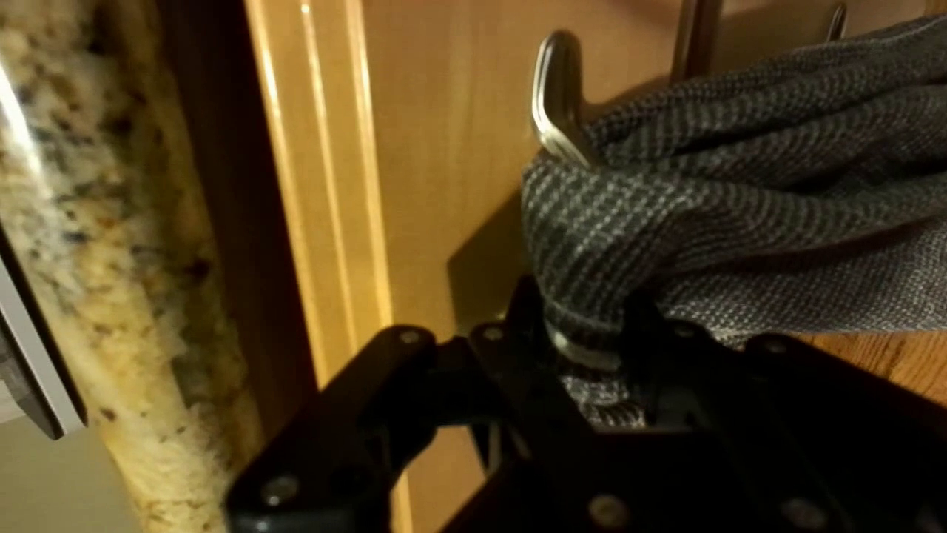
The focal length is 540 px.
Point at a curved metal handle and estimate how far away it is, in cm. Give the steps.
Position in the image: (557, 89)
Endpoints: (547, 37), (570, 162)
Span in pixels = √((570 − 547)² + (162 − 37)²) = 127 px
Actual span ≈ 3.1 cm
Depth = focal length × actual span / span in pixels = 540 × 3.1 / 127 = 13.2 cm
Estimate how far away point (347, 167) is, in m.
0.12
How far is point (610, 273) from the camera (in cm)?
13.9
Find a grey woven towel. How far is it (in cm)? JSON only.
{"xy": [613, 222], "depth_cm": 13.4}
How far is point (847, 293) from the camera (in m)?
0.17
